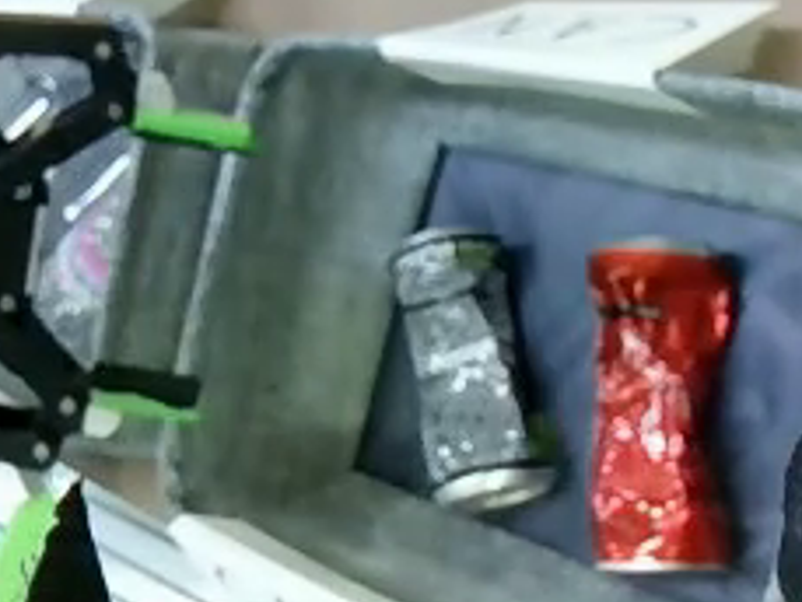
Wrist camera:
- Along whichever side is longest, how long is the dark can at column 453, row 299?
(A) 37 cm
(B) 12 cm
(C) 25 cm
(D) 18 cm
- (B) 12 cm
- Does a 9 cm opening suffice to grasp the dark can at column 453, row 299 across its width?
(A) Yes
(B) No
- (A) Yes
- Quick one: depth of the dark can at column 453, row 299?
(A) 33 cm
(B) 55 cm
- (B) 55 cm
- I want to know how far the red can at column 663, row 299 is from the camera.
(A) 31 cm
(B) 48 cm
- (B) 48 cm
